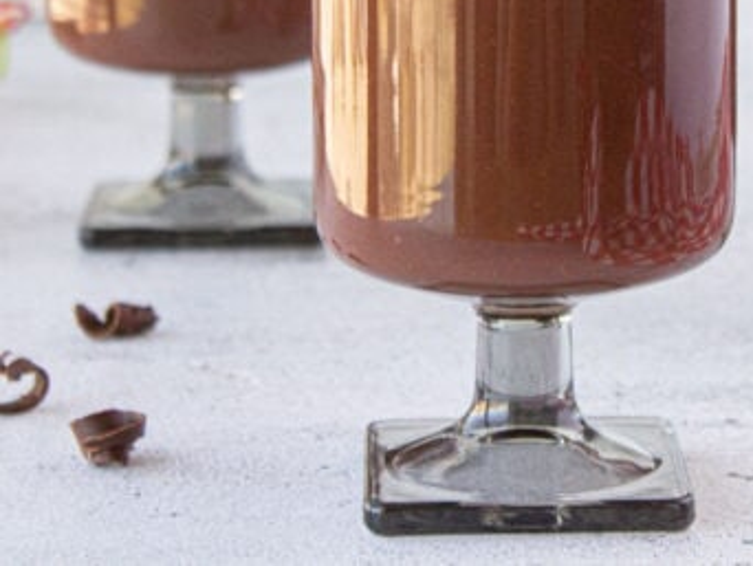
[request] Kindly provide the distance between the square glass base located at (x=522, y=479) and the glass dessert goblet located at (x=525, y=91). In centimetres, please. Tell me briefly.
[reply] I'd say 7.4cm.
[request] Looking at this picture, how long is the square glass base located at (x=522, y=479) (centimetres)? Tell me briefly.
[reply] I'd put the square glass base located at (x=522, y=479) at 5.7cm.
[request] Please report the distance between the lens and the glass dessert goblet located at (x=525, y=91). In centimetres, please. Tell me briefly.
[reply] Roughly 67.0cm from the viewpoint.
